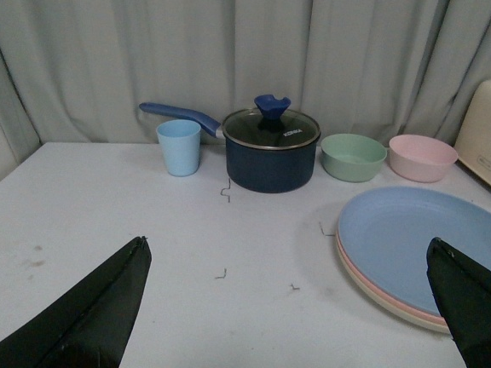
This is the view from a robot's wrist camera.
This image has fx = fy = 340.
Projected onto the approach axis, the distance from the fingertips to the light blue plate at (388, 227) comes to 11.8 inches.
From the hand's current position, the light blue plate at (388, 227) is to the right.
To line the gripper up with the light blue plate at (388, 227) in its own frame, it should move 7.4 inches to the right and 9.6 inches down.
